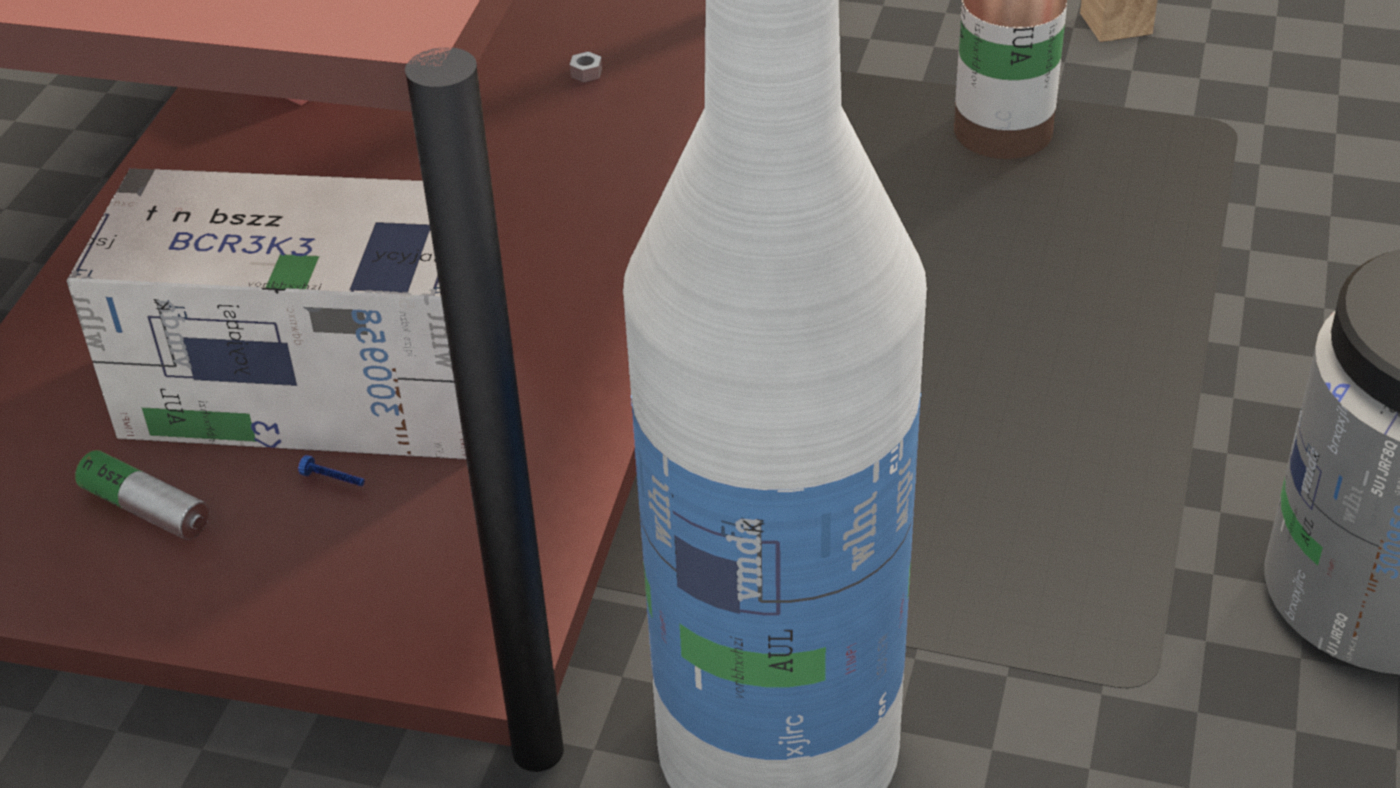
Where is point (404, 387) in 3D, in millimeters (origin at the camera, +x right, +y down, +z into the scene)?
(-102, -2, 677)

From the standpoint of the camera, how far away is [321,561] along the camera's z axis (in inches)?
26.15

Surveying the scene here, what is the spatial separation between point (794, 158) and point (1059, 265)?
36.2 cm

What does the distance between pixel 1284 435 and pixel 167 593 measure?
1.304 feet

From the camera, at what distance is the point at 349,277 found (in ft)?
2.16

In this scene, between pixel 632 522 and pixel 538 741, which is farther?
pixel 632 522

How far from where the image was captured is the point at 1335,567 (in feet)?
2.00

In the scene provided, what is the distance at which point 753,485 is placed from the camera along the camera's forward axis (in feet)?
1.61

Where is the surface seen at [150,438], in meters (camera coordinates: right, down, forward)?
(-0.198, 0.016, 0.709)

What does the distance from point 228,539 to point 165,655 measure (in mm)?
52

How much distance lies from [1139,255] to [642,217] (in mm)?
201

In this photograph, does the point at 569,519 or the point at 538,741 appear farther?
the point at 569,519

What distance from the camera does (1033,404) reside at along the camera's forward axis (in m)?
0.73

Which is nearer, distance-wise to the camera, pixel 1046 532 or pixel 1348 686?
pixel 1348 686

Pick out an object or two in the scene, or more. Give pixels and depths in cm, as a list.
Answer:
- nut [585,67]: 87.1 cm
- bolt [311,467]: 69.1 cm

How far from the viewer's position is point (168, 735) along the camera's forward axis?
62.8 centimetres

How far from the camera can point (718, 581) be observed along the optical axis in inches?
20.40

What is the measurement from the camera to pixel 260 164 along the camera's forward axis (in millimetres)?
836
